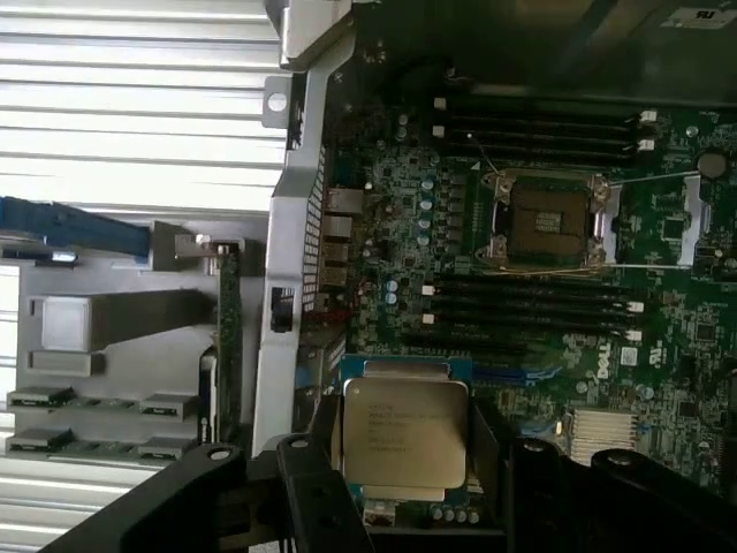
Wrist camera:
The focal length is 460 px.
how far away is the spot at pixel x=181, y=17 from the camera in this shot
The distance between the camera and the spot at pixel x=181, y=17 comes out to 0.373 m.
how far away is the cpu near x=405, y=436 from the camera in this shot
The distance between the camera and the cpu near x=405, y=436 comes out to 0.135 m.
how far away is the spot at pixel x=220, y=303 from the camera in this shot
The distance between the camera and the spot at pixel x=220, y=303 comes out to 0.295 m.
how far away is the spot at pixel x=146, y=267 from the camera in this shot
The distance between the camera and the spot at pixel x=146, y=267 comes out to 0.337 m.
how far away is the spot at pixel x=629, y=315 from the camera in this shot
The distance between the camera and the spot at pixel x=629, y=315 comes out to 0.335 m.
how far away is the spot at pixel x=285, y=225 from the camera in this shot
The distance between the camera and the spot at pixel x=285, y=225 comes out to 0.199 m.
Can you measure the spot at pixel x=285, y=225 to the cpu near x=405, y=436?
A string stretched from the spot at pixel x=285, y=225 to the cpu near x=405, y=436 would measure 0.106 m.
